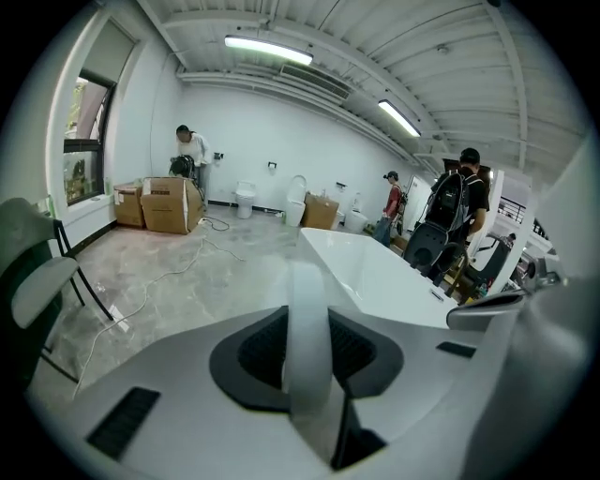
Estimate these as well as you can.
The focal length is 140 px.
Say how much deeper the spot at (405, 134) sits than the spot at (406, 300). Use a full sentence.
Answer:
The depth of the spot at (405, 134) exceeds that of the spot at (406, 300) by 1.75 m.
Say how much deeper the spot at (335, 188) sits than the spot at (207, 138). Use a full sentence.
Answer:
The depth of the spot at (335, 188) exceeds that of the spot at (207, 138) by 1.21 m.
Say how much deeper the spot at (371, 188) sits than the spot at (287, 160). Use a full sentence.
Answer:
The depth of the spot at (371, 188) exceeds that of the spot at (287, 160) by 0.82 m.
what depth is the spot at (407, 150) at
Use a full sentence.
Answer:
The spot at (407, 150) is at a depth of 3.02 m.
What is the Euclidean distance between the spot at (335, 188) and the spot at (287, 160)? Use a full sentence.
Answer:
The real-world distance between the spot at (335, 188) and the spot at (287, 160) is approximately 1.33 m.
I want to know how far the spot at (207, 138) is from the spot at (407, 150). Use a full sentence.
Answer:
A string stretched from the spot at (207, 138) to the spot at (407, 150) would measure 4.89 m.
